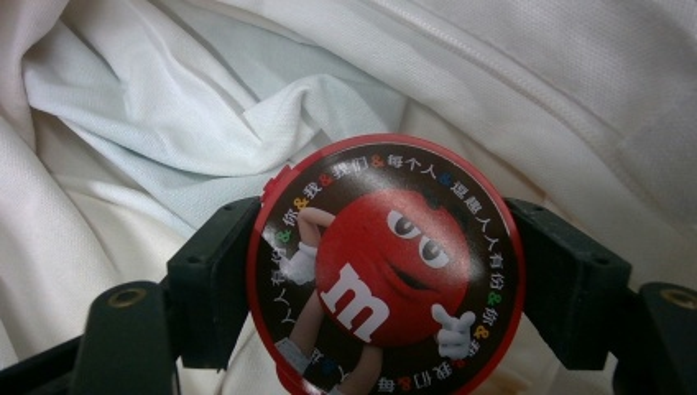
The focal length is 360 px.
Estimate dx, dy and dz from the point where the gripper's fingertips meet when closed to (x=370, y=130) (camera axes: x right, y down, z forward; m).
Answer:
(0.001, -0.035, 0.041)

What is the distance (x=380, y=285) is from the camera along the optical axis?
0.07 m

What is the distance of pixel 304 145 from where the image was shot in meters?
0.16

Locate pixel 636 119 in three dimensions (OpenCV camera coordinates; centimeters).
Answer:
(6.6, -1.8, 8.1)

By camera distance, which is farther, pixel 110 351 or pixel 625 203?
pixel 625 203

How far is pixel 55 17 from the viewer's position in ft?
0.49

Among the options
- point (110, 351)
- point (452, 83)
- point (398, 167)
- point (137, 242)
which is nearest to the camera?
point (110, 351)

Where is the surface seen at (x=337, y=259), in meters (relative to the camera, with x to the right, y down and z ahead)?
(-0.002, 0.012, 0.069)

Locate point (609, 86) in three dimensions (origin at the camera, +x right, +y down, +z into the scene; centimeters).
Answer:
(6.3, -2.6, 8.5)

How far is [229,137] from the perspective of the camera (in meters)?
0.15

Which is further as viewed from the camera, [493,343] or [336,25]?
[336,25]

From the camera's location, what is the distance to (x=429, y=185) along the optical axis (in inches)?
2.82

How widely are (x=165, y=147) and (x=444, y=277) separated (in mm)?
127

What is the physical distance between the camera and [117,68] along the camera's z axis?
0.16m

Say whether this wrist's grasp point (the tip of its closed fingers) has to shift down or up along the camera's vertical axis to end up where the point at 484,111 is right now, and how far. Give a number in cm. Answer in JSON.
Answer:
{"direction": "up", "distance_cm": 3.5}

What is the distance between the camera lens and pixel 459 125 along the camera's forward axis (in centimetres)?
12.6

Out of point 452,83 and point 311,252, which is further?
point 452,83

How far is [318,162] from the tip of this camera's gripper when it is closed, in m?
0.04

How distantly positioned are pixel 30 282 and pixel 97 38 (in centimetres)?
10.9

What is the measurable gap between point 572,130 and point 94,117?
0.555ft

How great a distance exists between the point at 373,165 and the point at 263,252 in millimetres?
28

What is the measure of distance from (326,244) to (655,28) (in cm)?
8.1

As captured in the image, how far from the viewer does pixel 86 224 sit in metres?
0.14

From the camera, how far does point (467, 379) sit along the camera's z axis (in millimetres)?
67

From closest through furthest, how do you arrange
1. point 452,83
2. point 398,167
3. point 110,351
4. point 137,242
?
point 110,351
point 398,167
point 452,83
point 137,242

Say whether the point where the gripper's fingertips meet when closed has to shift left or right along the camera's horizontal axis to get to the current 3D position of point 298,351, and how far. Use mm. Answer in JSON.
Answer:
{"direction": "left", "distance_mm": 18}

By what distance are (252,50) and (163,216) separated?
0.09 meters
